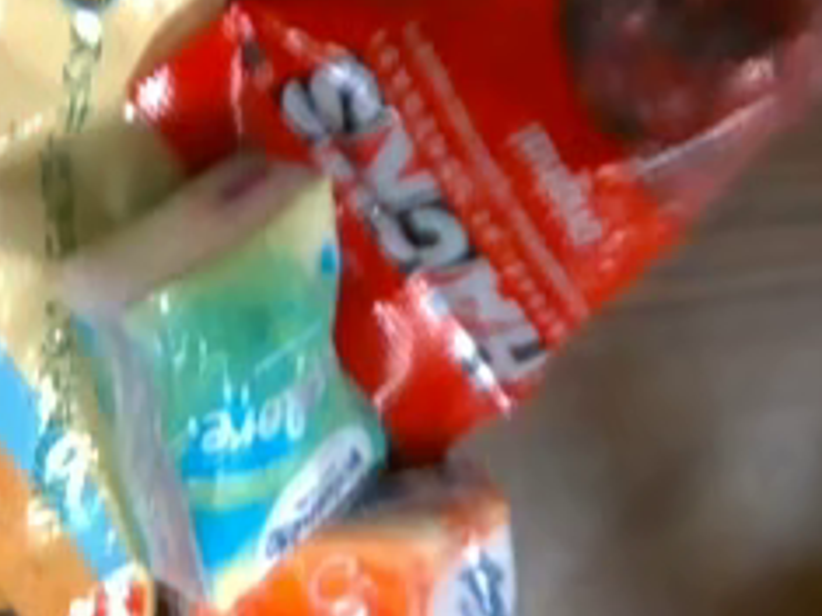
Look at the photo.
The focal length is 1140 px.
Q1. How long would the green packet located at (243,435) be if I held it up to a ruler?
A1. 71 mm

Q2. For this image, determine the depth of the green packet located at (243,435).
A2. 201 mm

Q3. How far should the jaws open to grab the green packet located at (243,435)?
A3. 44 mm

